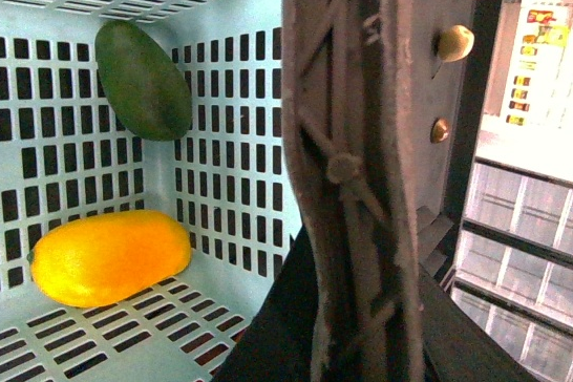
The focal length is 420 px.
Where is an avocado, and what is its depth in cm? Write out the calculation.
Position in the image: (144, 79)
Endpoints: (115, 20), (169, 141)
Size in the image = √((169 − 115)² + (141 − 20)²) = 133 px
Actual size ≈ 9.8 cm
Depth = focal length × actual size ÷ size in the image = 420 × 9.8 ÷ 133 = 30.9 cm
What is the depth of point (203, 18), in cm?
30.7
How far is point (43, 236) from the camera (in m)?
0.299
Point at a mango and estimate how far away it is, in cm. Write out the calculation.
Position in the image: (108, 257)
Endpoints: (102, 215), (120, 301)
Size in the image = √((120 − 102)² + (301 − 215)²) = 88 px
Actual size ≈ 6.5 cm
Depth = focal length × actual size ÷ size in the image = 420 × 6.5 ÷ 88 = 31.0 cm
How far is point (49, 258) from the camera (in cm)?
28.3
